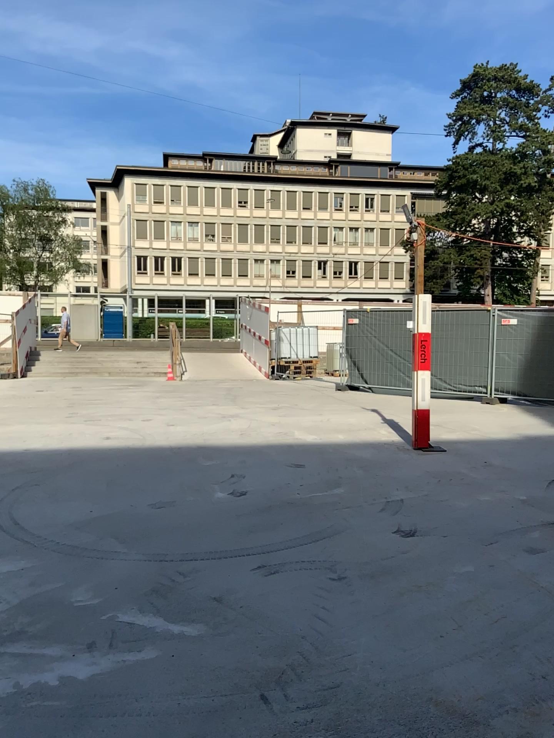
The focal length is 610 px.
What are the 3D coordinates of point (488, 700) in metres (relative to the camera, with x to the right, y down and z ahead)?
(0.90, 1.45, 2.61)

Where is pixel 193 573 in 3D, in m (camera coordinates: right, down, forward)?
(-0.52, 1.35, 3.89)

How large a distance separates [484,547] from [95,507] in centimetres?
301

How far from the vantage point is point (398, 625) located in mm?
3244

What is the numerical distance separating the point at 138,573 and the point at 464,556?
2.18 metres

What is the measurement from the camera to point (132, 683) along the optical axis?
2.70 meters

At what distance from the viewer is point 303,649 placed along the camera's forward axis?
302 centimetres

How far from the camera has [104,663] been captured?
286 centimetres

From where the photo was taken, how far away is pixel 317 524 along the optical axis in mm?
4773

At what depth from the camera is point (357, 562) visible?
13.5ft

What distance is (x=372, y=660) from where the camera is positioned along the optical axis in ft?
9.55

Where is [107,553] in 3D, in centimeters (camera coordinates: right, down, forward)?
(-115, 131, 417)

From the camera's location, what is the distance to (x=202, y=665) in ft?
9.35

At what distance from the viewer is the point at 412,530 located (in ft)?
15.4
